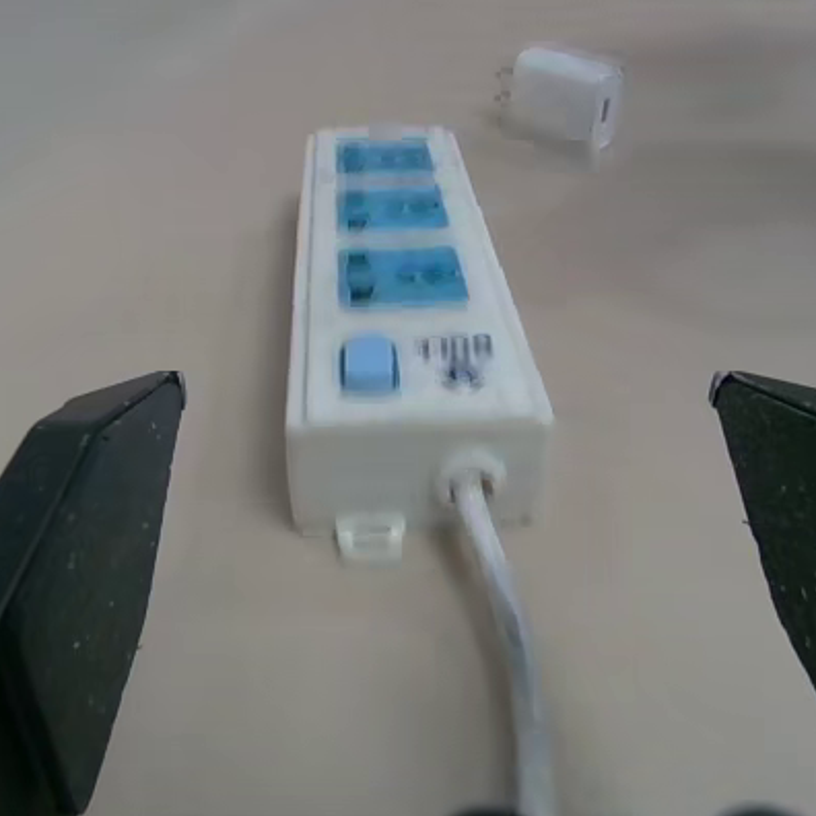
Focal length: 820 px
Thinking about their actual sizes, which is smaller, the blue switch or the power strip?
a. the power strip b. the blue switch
b.

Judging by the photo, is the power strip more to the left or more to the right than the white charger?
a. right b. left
b.

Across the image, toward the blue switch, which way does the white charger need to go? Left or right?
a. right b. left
b.

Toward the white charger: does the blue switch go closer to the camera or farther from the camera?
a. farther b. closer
a.

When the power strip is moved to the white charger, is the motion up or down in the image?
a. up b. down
a.

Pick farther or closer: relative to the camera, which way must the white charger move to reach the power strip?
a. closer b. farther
a.

